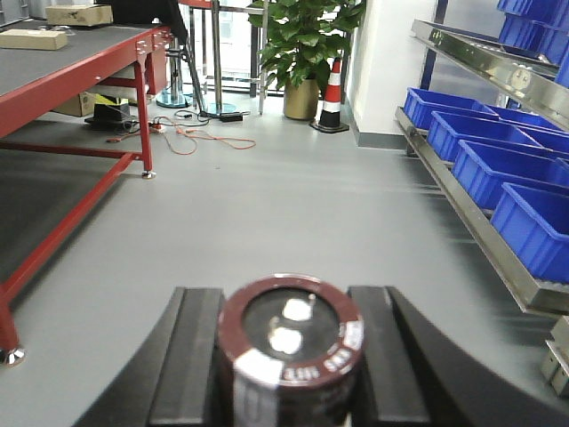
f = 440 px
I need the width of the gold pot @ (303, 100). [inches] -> It measures about 9.7 in.
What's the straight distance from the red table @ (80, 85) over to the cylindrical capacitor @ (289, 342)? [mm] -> approx 1797 mm
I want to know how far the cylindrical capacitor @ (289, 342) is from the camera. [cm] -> Maybe 9.0 cm.
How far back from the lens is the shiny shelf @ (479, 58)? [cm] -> 178.9 cm, roughly.
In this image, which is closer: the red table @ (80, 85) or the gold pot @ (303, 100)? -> Going with the red table.
